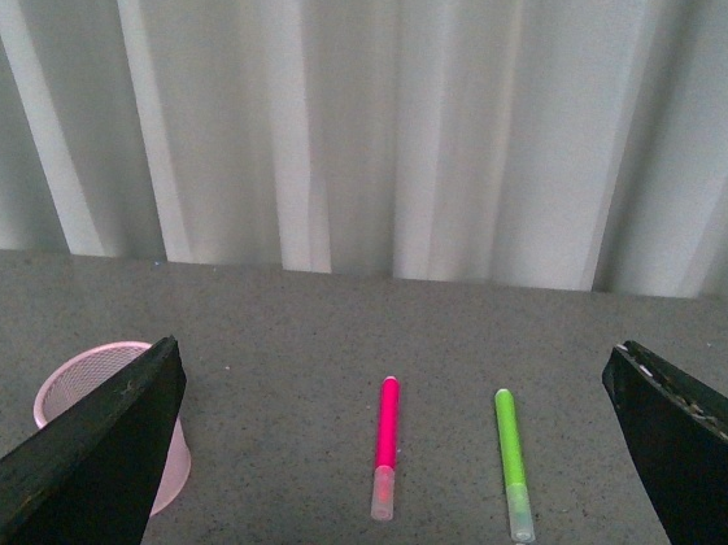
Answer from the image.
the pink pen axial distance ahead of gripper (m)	0.234
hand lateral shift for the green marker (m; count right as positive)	0.114
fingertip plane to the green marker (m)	0.133
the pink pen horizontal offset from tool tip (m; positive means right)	0.029
